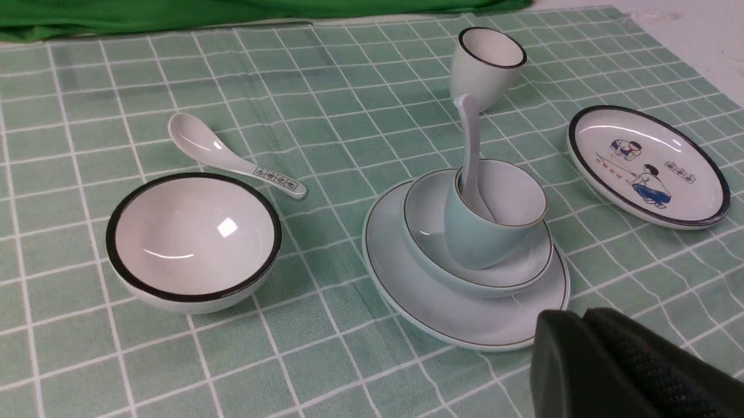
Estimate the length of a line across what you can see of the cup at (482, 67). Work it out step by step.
True size ≈ 7.1 cm
Endpoints: (454, 52), (511, 83)
Apparent size = √((511 - 454)² + (83 - 52)²) = 65 px
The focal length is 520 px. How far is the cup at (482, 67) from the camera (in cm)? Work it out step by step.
Depth = focal length × true size / apparent size = 520 × 7.1 / 65 = 56.8 cm
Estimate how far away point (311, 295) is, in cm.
41.1
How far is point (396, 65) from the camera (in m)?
0.65
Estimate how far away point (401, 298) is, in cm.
40.9
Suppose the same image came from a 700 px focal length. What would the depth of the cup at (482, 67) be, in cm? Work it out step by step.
Depth = focal length × true size / apparent size = 700 × 7.1 / 65 = 76.5 cm
